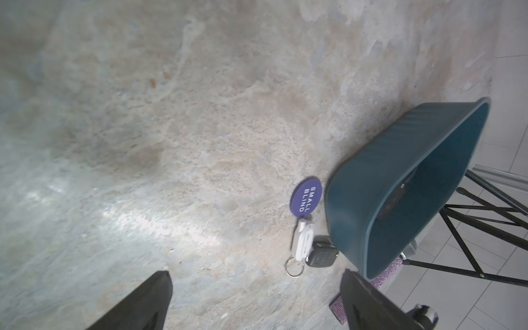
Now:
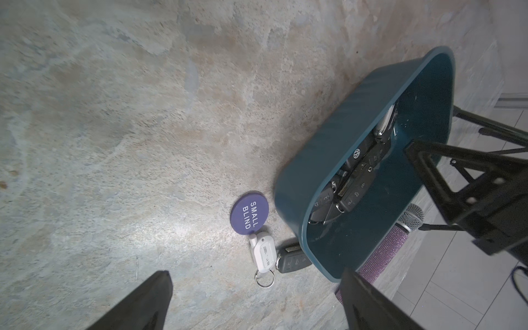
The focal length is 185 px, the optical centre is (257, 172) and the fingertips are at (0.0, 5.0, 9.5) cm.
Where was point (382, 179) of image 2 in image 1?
[405, 200]
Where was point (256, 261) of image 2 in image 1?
[297, 246]
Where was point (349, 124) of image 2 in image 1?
[413, 139]
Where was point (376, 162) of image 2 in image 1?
[407, 182]
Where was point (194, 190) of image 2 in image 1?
[279, 157]
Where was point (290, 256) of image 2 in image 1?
[321, 251]
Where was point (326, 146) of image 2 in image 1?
[391, 152]
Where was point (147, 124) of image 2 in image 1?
[275, 79]
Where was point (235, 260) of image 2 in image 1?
[278, 241]
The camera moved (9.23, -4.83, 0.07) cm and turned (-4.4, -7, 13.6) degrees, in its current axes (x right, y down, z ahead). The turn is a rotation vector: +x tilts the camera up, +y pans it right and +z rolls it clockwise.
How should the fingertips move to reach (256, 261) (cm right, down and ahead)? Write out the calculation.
Match in image 1: (297, 246)
Lens distortion: small
With the camera's turn undone = (297, 246) rotated by (4.4, 7, -13.6) degrees = (335, 218)
Disparity in x = 335 - 256 = 79 px
Pixels from centre = 335 - 257 = 78 px
Depth = (focal length * move right - pixels from centre * move ahead) / disparity = (185 * 9.23 - 78 * 0.07) / 79 = (1707.55 - 5.46) / 79 = 1702.09 / 79 = 21.5 cm
Right of the camera: about -0.1 cm
Down from the camera: about 9.7 cm
From the fingertips = (right, down, depth) - fingertips = (-0.1, 9.7, 21.5) - (0.0, 5.0, 9.5) = (-0.1, 4.7, 12.0) cm
Would the fingertips close on that exact spot? no
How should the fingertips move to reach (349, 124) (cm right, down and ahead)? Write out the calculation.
Match in image 1: (413, 139)
Lens distortion: small
With the camera's turn undone = (413, 139) rotated by (4.4, 7, -13.6) degrees = (445, 75)
Disparity in x = 445 - 349 = 96 px
Pixels from centre = 445 - 257 = 188 px
Depth = (focal length * move right - pixels from centre * move ahead) / disparity = (185 * 9.23 - 188 * 0.07) / 96 = (1707.55 - 13.16) / 96 = 1694.39 / 96 = 17.6 cm
Right of the camera: about 8.8 cm
Down from the camera: about -4.3 cm
From the fingertips = (right, down, depth) - fingertips = (8.8, -4.3, 17.6) - (0.0, 5.0, 9.5) = (8.8, -9.3, 8.1) cm
Would the fingertips close on that exact spot? no
